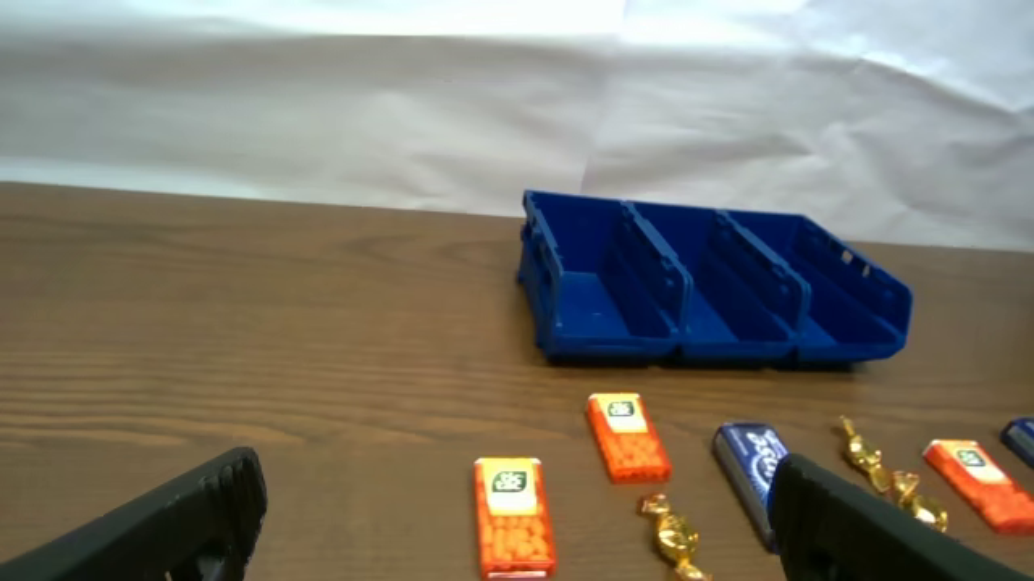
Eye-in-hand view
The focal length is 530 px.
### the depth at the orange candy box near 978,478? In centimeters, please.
33.7

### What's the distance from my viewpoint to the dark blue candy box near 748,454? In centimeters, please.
31.8

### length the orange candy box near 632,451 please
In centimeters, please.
6.2

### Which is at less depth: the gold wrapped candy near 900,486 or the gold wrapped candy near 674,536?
gold wrapped candy near 674,536

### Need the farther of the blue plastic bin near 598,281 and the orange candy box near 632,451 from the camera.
blue plastic bin

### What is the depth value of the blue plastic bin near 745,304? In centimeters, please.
45.8

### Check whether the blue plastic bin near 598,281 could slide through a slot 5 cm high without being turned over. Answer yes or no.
No

